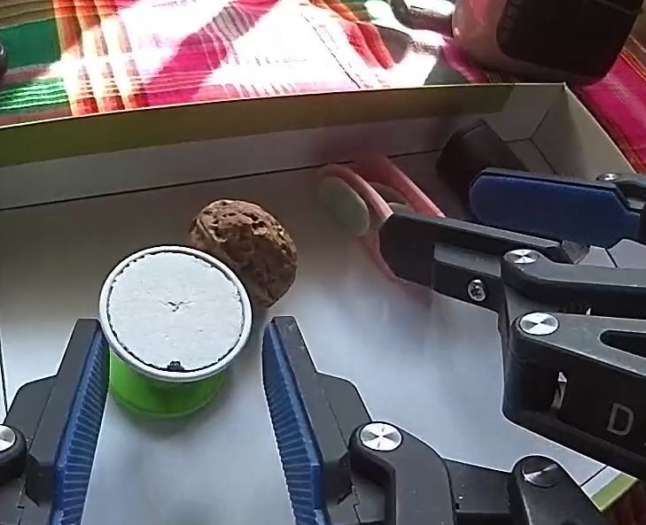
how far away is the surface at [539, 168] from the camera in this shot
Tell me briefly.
Depth: 0.240 m.
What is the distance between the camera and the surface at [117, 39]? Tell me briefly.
That's 0.210 m.
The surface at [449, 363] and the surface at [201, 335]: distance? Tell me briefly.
The distance is about 0.088 m.
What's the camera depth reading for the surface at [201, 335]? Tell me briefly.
About 0.115 m from the camera.
